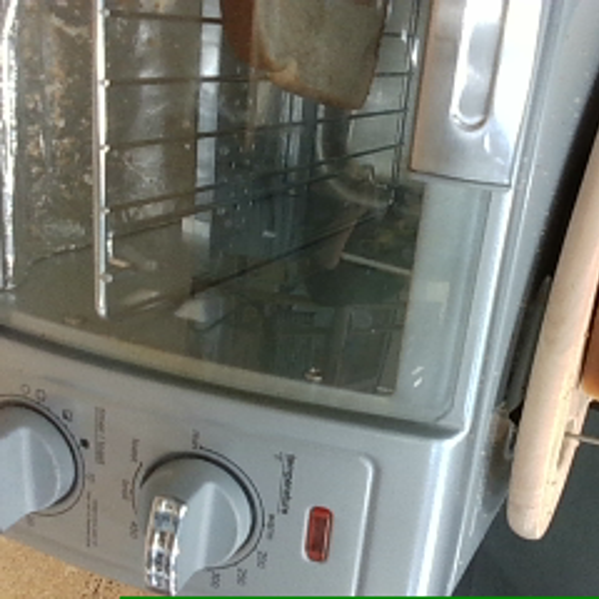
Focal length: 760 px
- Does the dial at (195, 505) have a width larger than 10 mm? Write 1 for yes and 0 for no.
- 1
